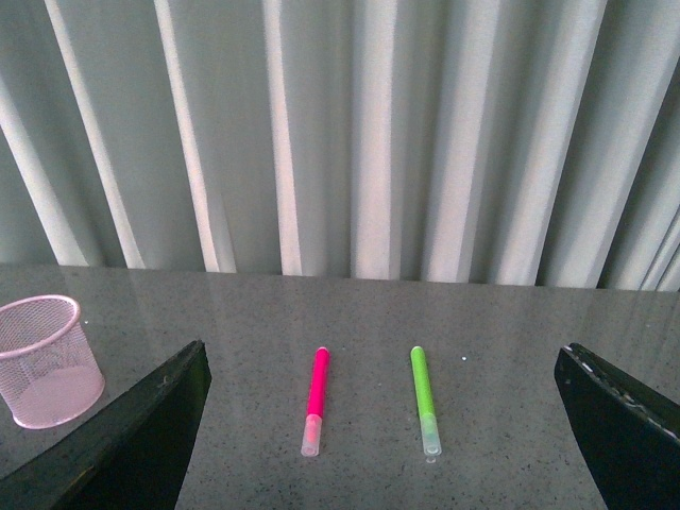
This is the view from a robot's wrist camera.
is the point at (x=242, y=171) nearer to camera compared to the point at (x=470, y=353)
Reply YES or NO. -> NO
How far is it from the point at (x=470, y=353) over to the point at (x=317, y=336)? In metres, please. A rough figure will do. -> 0.19 meters
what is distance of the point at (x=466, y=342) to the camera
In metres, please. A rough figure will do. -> 0.52 meters
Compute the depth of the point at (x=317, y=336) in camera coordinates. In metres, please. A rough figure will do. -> 0.53 meters
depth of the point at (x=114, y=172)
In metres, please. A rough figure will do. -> 0.59 meters
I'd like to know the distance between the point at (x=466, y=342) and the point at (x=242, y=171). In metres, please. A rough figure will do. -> 0.39 meters
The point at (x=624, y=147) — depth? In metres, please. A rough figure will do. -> 0.51 meters
